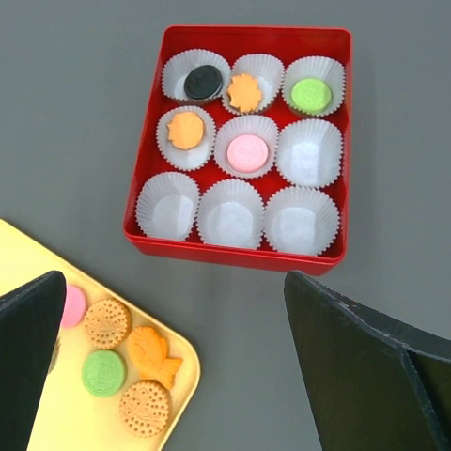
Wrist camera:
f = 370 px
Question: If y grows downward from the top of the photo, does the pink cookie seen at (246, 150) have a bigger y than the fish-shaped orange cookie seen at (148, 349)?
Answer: No.

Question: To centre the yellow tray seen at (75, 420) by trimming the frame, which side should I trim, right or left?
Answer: Right.

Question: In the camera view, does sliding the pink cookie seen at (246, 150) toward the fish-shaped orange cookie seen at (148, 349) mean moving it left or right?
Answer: Left.

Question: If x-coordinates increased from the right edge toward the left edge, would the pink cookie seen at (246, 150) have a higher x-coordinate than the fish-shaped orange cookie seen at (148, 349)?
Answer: No.

